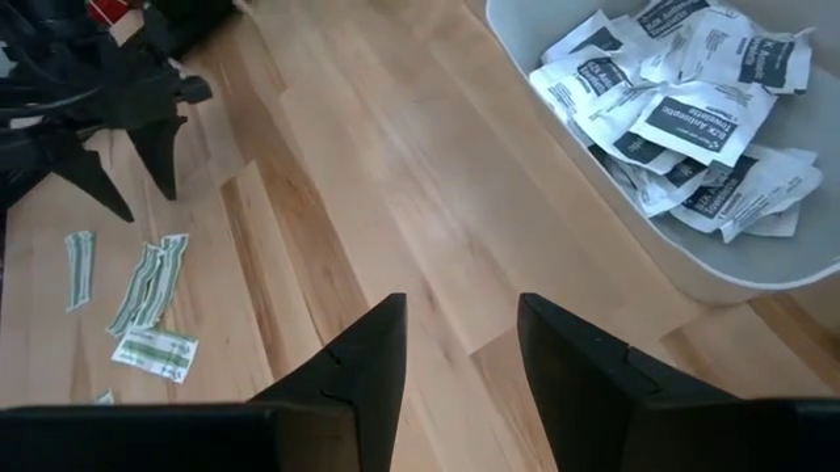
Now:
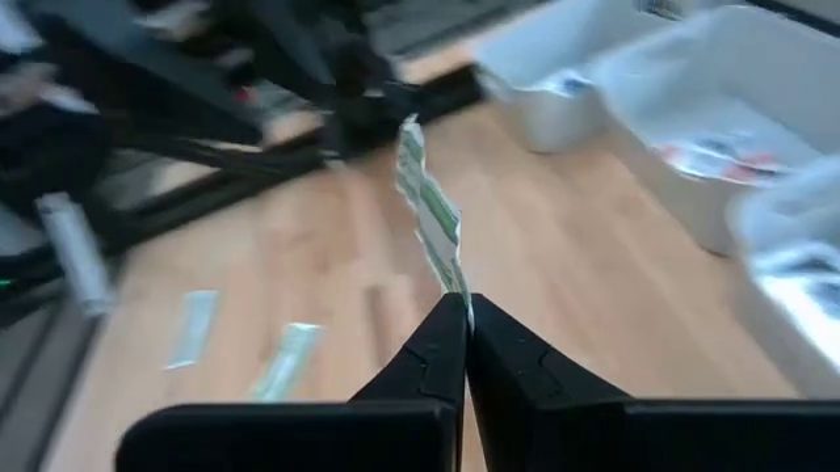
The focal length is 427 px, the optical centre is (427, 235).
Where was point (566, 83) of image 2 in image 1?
out of view
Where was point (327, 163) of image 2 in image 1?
[162, 64]
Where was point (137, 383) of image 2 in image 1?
[45, 331]
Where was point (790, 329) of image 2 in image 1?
[548, 116]
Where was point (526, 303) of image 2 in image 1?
[358, 158]
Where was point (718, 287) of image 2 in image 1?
[524, 92]
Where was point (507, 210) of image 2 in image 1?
[336, 66]
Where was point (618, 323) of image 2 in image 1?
[437, 153]
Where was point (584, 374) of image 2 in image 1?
on the gripper
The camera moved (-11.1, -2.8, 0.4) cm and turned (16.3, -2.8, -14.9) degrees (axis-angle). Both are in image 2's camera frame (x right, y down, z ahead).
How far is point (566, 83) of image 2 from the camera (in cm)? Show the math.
Match in image 1: out of view, so can't triangulate
Depth by eye ≈ 49.1 cm
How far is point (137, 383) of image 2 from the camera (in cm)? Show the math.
Match in image 1: (45, 331)
Lens distortion: small
Without the rotation = (45, 331) rotated by (-16.3, 2.8, 14.9) degrees = (27, 354)
Disparity in x = 27 - 137 = -110 px
Pixels from centre = 27 - 427 = -400 px
Depth = (focal length * move right - pixels from centre * move ahead) / disparity = (427 * (-11.1) - (-400) * 0.4) / (-110) = (-4739.7 - (-160)) / (-110) = -4579.7 / (-110) = 41.6 cm
